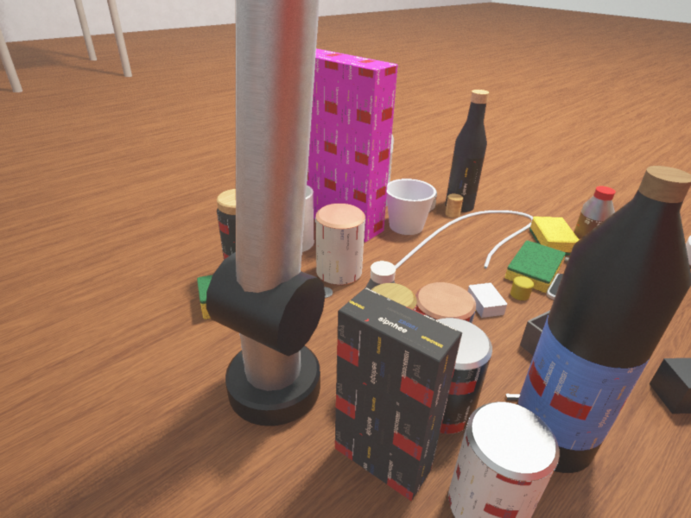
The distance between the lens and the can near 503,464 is 36 centimeters.
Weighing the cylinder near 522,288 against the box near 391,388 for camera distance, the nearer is the box.
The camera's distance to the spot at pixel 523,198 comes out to 100 centimeters.
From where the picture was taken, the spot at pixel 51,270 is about 74 centimeters away.
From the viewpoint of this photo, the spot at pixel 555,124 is 144 centimeters away.
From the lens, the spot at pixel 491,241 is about 85 centimeters away.
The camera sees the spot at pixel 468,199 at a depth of 92 centimeters.
